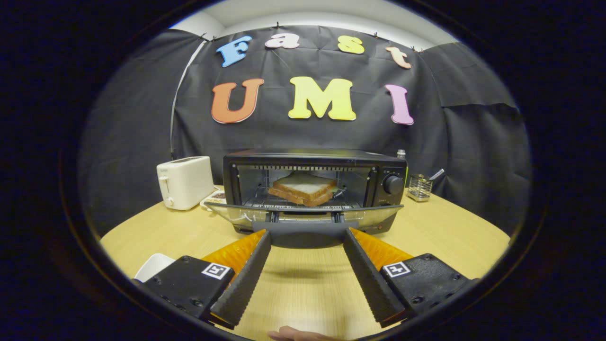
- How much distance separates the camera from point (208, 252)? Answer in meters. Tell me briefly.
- The image puts point (208, 252) at a depth of 0.209 meters.
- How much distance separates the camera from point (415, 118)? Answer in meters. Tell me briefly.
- The image puts point (415, 118) at a depth of 0.683 meters.
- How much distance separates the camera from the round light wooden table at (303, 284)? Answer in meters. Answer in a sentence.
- The image puts the round light wooden table at (303, 284) at a depth of 0.168 meters.
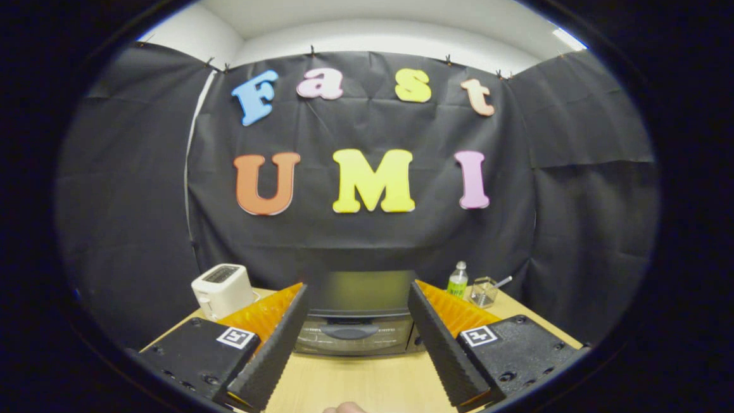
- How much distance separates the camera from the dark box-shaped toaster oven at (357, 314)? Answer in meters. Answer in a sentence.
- The image puts the dark box-shaped toaster oven at (357, 314) at a depth of 0.324 meters.
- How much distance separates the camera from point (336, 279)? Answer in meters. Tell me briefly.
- The image puts point (336, 279) at a depth of 0.484 meters.
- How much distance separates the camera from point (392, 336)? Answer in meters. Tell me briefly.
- The image puts point (392, 336) at a depth of 0.341 meters.
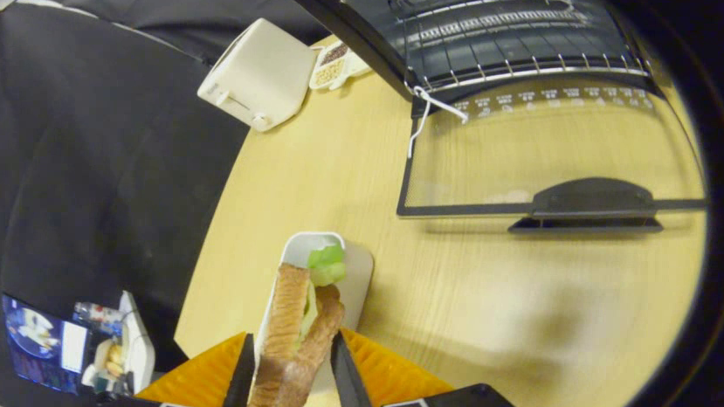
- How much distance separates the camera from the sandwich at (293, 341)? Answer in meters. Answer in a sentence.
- The image puts the sandwich at (293, 341) at a depth of 0.112 meters.
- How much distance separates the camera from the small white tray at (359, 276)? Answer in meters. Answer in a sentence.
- The image puts the small white tray at (359, 276) at a depth of 0.235 meters.
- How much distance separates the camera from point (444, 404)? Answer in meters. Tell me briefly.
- The image puts point (444, 404) at a depth of 0.064 meters.
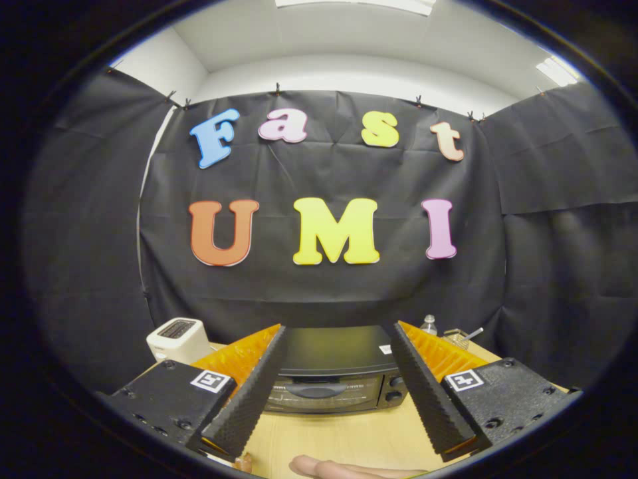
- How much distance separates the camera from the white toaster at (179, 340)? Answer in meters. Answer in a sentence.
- The image puts the white toaster at (179, 340) at a depth of 0.407 meters.
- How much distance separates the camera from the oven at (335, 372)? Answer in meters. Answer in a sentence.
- The image puts the oven at (335, 372) at a depth of 0.311 meters.
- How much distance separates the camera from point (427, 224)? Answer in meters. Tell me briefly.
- The image puts point (427, 224) at a depth of 0.828 meters.
